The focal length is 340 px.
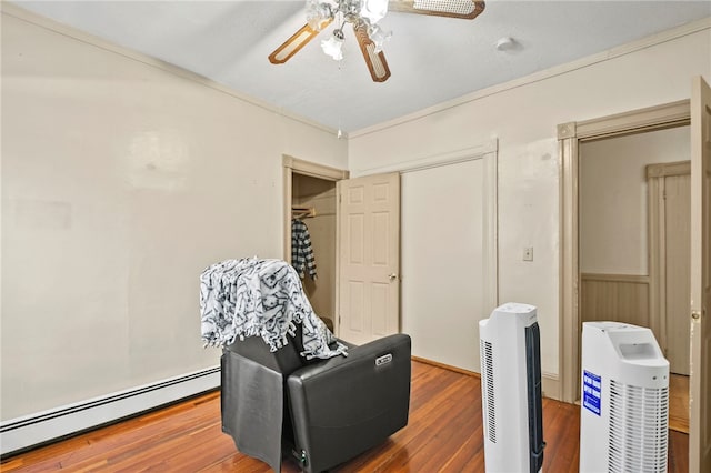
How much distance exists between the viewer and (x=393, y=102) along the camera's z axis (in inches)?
127

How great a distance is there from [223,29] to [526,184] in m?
2.46

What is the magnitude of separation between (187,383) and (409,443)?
1730 mm

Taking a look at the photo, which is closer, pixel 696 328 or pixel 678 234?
pixel 696 328

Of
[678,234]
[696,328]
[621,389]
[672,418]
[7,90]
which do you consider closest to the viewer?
[621,389]

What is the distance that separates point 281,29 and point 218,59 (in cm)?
65

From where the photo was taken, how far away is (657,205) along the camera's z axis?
3.12 meters

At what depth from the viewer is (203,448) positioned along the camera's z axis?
78.6 inches

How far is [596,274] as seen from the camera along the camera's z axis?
11.3ft

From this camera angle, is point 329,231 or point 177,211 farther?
point 329,231

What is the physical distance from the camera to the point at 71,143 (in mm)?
2141

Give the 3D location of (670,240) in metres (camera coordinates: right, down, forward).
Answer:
(2.83, 0.03, 3.07)

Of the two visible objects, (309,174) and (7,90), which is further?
(309,174)

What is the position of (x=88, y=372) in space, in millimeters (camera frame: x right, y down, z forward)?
(-1707, 869, 2182)

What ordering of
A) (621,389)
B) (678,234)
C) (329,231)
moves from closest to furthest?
1. (621,389)
2. (678,234)
3. (329,231)

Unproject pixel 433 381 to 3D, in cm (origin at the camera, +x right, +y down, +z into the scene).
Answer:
(68, 125, 295)

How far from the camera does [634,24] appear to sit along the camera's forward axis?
2119 mm

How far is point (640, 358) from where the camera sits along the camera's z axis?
128 cm

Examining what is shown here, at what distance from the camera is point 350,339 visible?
3.94 metres

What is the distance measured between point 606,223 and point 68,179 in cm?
446

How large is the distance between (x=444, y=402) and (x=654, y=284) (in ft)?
7.58

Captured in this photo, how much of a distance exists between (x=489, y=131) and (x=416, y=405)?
7.61 feet

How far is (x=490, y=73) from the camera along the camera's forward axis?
2.71 meters
